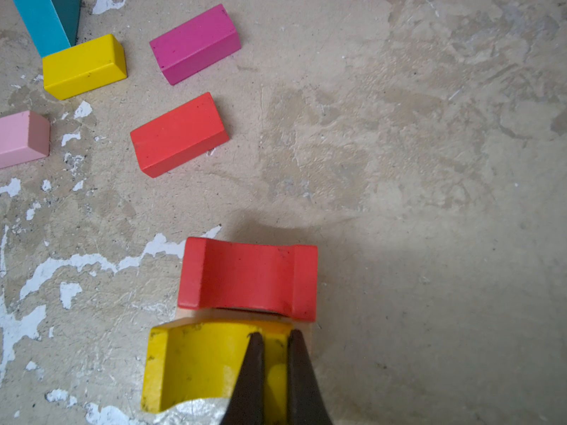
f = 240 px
Ranking the red arch block at [247, 276] and the yellow block at [84, 66] by distance from the camera, which comes out farther?

The yellow block.

Ranking point [410, 357] and point [300, 18] by distance from the camera, which comes out farther?

Point [300, 18].

Ranking point [285, 250] and the teal block at [49, 26] by distance from the camera, which comes out farther?

The teal block at [49, 26].

